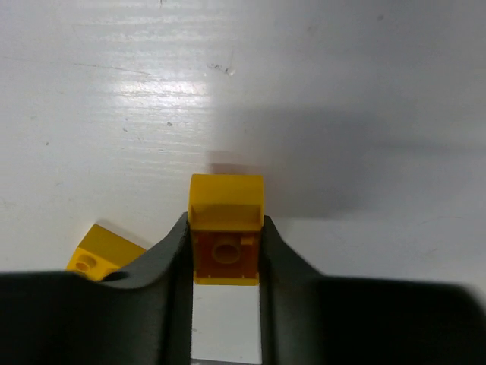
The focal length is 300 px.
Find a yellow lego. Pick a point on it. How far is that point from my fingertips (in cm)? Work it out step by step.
Where the fingertips would meet: at (230, 219), depth ~ 14.9 cm
Yellow lego: at (226, 204), depth ~ 12.6 cm
Ahead = object depth - fingertip depth = 12.6 - 14.9 = -2.3 cm
Right of the fingertips ~ -0.1 cm
Down from the fingertips ~ -0.9 cm
Distance = sqrt(ahead**2 + right**2 + down**2) = sqrt((-2.3)**2 + (-0.1)**2 + (-0.9)**2) = 2.5 cm
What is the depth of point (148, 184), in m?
0.155
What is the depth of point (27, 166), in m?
0.155
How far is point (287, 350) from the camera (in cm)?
6.6
